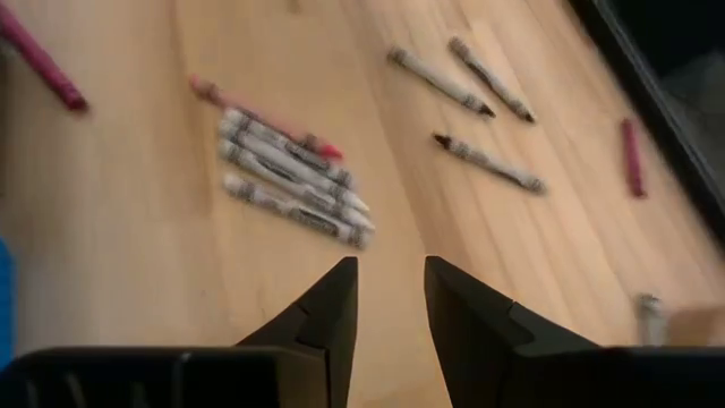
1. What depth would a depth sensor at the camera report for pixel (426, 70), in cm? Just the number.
26.6
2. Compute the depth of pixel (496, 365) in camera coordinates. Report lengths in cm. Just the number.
6.3
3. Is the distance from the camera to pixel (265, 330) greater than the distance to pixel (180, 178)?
no
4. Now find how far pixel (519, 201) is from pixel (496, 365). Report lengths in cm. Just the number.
21.2
